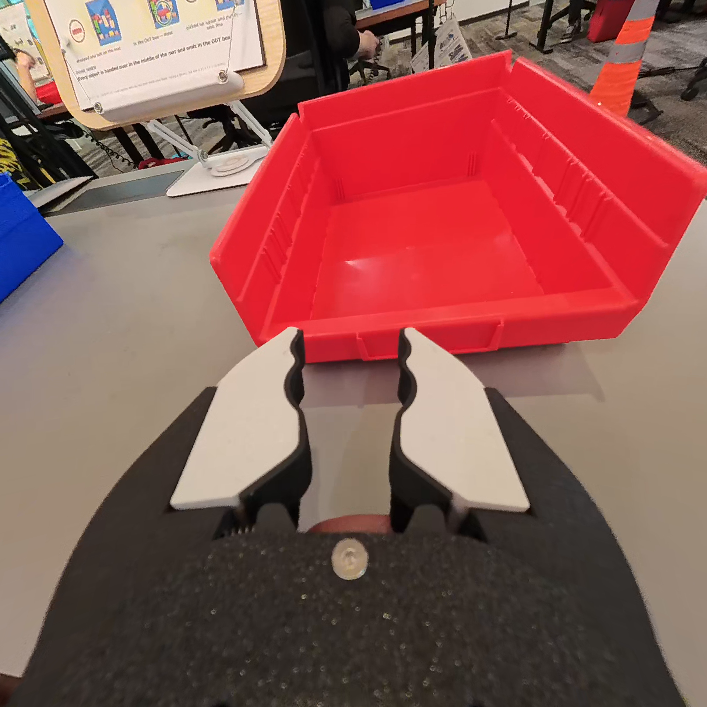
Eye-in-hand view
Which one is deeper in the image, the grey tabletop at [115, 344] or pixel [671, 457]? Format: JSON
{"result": "grey tabletop at [115, 344]"}

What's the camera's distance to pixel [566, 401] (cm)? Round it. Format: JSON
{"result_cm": 17}

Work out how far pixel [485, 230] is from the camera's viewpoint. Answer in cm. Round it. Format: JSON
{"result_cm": 28}

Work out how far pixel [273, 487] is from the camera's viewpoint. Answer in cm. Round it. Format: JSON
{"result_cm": 7}

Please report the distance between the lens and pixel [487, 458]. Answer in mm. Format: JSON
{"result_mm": 71}

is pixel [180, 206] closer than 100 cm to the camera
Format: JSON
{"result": true}

